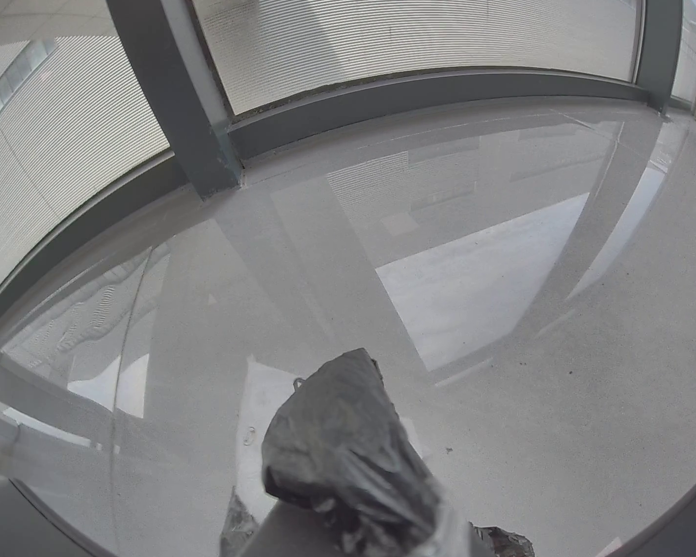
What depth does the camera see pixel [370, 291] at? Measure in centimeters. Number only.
17.6
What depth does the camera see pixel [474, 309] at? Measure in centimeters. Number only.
15.2
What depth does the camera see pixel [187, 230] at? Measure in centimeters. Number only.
28.1
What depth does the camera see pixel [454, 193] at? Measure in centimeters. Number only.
23.7
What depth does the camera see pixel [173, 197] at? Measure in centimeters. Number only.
36.2
